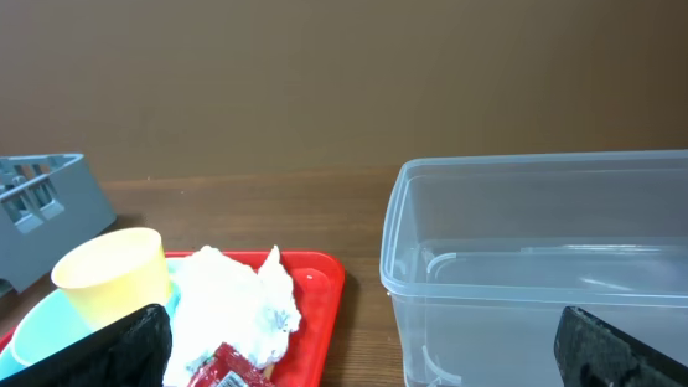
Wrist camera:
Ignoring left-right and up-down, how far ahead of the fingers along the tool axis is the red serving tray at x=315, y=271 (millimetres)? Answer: 261
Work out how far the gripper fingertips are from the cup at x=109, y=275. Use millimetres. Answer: 287
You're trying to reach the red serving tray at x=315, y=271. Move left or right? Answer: left
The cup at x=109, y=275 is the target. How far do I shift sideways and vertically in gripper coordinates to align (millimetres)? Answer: left: 194, then down: 123
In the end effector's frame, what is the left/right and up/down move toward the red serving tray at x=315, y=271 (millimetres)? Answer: left: 51, then down: 186
